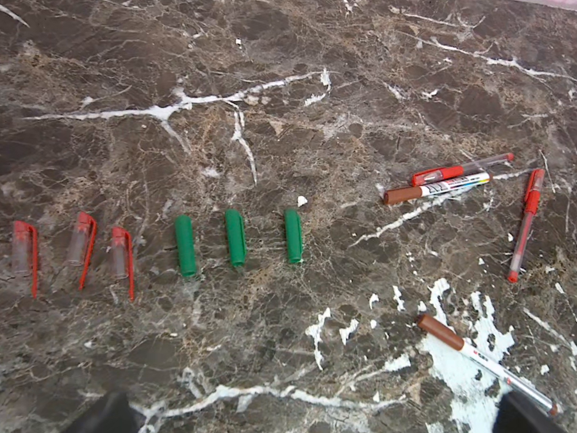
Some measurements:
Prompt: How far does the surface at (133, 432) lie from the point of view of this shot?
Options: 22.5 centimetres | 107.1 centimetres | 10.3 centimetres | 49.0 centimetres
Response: 10.3 centimetres

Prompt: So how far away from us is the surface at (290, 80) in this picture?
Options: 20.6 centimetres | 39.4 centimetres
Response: 39.4 centimetres

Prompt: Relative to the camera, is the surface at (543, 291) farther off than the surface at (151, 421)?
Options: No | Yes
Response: Yes

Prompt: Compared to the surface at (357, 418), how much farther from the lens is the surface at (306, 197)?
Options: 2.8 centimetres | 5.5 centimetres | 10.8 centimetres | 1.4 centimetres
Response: 5.5 centimetres

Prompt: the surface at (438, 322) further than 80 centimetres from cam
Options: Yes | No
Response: No

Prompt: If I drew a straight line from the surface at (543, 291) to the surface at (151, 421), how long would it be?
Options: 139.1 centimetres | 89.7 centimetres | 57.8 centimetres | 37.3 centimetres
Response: 37.3 centimetres

